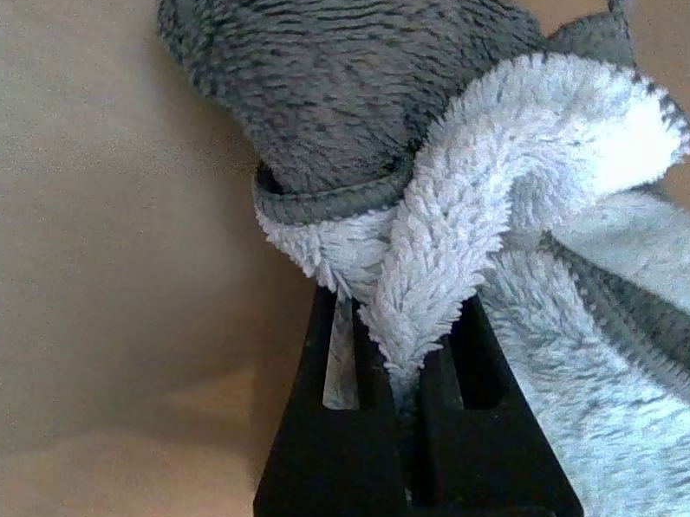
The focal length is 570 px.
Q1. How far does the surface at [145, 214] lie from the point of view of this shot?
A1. It's 4.6 inches away.

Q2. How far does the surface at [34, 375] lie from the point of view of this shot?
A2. It's 4.3 inches away.

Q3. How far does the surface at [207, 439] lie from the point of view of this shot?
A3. It's 4.8 inches away.

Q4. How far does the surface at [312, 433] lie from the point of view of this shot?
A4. It's 3.1 inches away.

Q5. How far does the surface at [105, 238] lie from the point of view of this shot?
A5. It's 4.5 inches away.

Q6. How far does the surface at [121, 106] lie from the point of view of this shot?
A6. It's 4.5 inches away.

